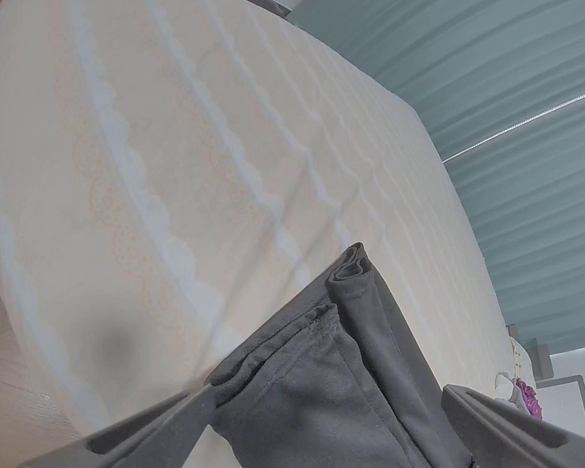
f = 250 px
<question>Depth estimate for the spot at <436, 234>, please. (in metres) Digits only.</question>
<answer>0.488</answer>
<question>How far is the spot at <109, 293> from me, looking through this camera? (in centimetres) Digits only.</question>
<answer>9.7</answer>
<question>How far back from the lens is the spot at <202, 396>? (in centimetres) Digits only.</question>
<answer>8.3</answer>
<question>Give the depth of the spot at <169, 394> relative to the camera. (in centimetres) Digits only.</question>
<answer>9.4</answer>
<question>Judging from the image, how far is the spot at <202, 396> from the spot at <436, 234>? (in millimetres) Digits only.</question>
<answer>538</answer>
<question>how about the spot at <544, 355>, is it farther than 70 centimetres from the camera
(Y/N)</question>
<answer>Y.</answer>
